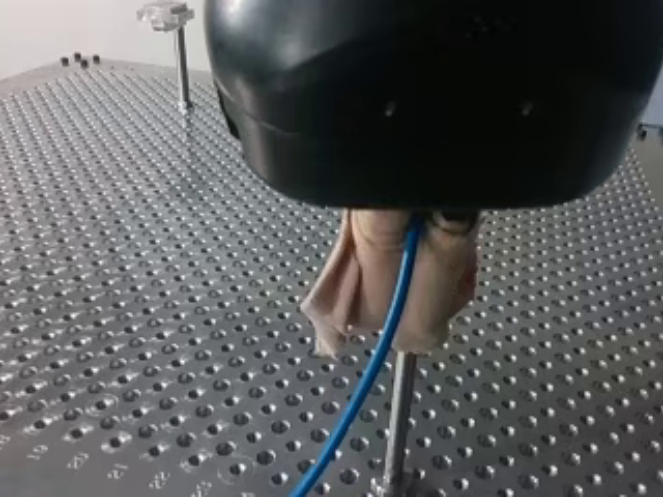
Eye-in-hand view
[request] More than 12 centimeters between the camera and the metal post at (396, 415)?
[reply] Yes
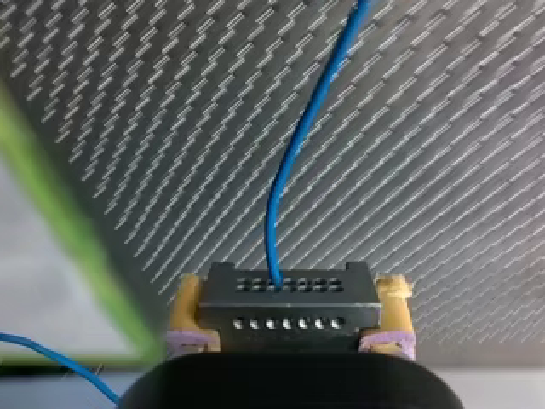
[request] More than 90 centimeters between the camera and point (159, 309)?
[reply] No
